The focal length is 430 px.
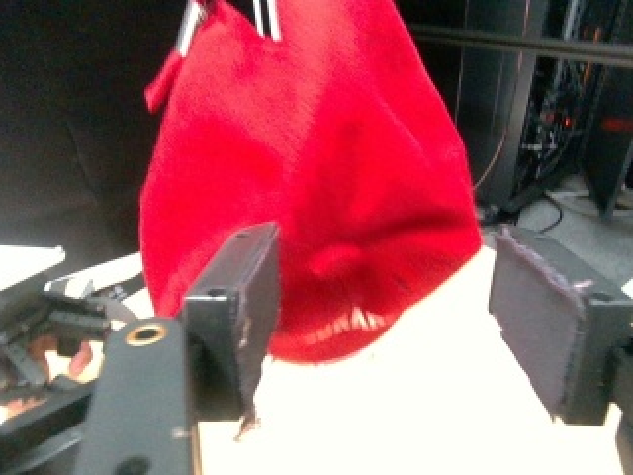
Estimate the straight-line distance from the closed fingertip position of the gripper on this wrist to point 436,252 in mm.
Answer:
52

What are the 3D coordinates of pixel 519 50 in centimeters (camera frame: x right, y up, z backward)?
(53.9, 49.7, -110.3)

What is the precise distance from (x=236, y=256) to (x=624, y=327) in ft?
0.22

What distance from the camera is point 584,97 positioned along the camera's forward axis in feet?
5.83

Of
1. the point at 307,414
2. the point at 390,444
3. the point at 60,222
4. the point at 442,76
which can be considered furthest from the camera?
the point at 442,76

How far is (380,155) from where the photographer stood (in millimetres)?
133

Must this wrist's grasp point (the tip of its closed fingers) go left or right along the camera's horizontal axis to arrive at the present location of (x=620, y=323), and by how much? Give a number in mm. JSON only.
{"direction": "right", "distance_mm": 32}

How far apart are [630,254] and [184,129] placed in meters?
1.88

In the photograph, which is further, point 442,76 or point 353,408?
point 442,76

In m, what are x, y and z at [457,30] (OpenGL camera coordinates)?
(0.417, 0.609, -1.236)

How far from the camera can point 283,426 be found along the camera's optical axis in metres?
0.41

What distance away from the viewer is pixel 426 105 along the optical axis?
0.486 ft

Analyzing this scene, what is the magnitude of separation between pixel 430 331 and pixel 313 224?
1.311 feet

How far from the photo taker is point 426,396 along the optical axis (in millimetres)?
422

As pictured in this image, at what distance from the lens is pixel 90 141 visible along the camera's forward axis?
4.013 feet

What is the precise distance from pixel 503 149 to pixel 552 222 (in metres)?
0.42

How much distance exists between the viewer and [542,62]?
1545mm

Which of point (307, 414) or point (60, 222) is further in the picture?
point (60, 222)

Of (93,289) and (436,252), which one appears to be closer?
(436,252)

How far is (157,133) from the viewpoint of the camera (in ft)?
4.30

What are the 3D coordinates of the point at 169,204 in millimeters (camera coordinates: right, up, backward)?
(-52, 12, -158)

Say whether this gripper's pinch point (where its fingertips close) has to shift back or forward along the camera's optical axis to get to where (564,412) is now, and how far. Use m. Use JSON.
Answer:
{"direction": "back", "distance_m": 0.040}

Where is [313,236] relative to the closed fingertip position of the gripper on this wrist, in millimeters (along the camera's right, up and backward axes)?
(-17, 7, -29)

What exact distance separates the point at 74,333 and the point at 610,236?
189.6 cm

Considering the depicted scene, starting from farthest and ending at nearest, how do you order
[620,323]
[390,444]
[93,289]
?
[93,289]
[390,444]
[620,323]

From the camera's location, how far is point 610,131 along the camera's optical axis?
1608mm

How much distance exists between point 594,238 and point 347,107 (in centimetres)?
188.8
